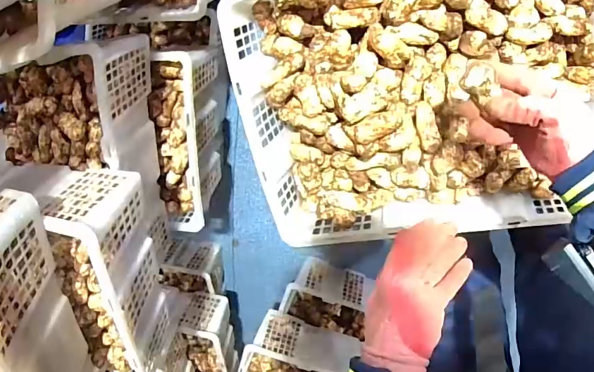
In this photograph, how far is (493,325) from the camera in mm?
422

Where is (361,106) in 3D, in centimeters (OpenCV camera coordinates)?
(6.7, -8.9, 47.9)

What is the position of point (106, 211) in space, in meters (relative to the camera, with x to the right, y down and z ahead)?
(-0.245, 0.018, 0.512)

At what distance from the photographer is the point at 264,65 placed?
0.539 m

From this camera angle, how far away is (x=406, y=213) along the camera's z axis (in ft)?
1.841

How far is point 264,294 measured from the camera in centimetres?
128.0

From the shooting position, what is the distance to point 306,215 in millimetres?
620

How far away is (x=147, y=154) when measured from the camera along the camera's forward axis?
2.438 feet

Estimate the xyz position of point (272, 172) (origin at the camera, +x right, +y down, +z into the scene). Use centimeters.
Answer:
(-3.3, -1.8, 57.3)

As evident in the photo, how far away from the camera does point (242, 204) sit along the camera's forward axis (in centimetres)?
117.9

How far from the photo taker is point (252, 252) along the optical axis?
1230 millimetres

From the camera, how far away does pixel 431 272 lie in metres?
0.400
